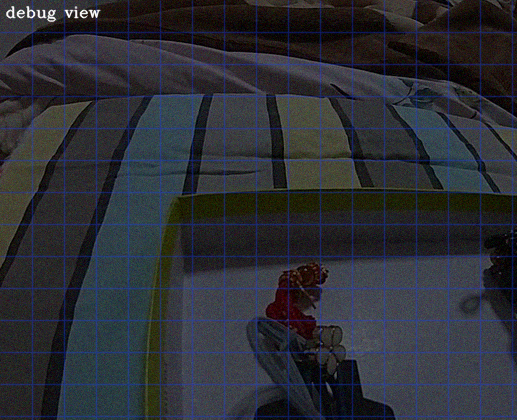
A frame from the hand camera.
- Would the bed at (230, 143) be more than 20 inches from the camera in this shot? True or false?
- false
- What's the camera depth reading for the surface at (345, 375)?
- The camera is separated from the surface at (345, 375) by 4 inches.
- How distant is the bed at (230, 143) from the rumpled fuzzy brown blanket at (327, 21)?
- The Euclidean distance from the rumpled fuzzy brown blanket at (327, 21) to the bed at (230, 143) measures 19 inches.
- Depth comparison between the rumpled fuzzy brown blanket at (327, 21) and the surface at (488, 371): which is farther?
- Measured from the camera, the farther of the rumpled fuzzy brown blanket at (327, 21) and the surface at (488, 371) is the rumpled fuzzy brown blanket at (327, 21).
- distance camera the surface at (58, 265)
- The surface at (58, 265) has a depth from the camera of 7 inches.
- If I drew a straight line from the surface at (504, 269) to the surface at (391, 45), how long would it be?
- Measured in 3D, the distance from the surface at (504, 269) to the surface at (391, 45) is 19 inches.
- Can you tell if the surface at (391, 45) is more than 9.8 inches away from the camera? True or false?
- true
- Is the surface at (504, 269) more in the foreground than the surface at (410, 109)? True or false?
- true
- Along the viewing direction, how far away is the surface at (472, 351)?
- The surface at (472, 351) lies at roughly 5 inches from the camera.
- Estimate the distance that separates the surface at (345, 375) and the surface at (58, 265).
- Taking depth into account, the surface at (345, 375) and the surface at (58, 265) are 6 inches apart.
